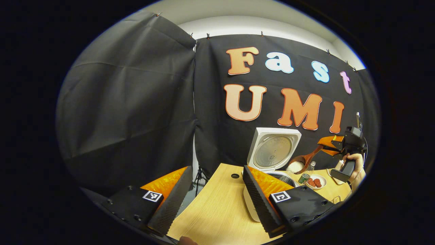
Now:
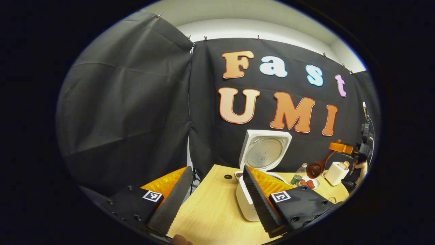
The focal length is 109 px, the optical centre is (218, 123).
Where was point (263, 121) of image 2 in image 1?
[271, 118]
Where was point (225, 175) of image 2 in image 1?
[232, 174]
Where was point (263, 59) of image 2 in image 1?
[268, 55]
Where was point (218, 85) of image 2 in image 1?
[223, 82]
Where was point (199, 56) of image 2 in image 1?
[202, 53]
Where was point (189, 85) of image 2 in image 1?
[194, 83]
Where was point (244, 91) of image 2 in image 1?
[250, 87]
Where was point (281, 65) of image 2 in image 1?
[287, 61]
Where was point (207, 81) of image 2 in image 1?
[211, 78]
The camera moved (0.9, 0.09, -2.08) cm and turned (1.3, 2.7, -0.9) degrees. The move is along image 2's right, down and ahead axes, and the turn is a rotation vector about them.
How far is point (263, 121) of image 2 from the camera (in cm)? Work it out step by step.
Same point in image 1: (271, 118)
Lens distortion: too large to triangulate
Depth by eye ≈ 71.3 cm
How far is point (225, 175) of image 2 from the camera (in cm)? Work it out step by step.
Same point in image 1: (232, 174)
Lens distortion: too large to triangulate
Depth by eye ≈ 70.3 cm
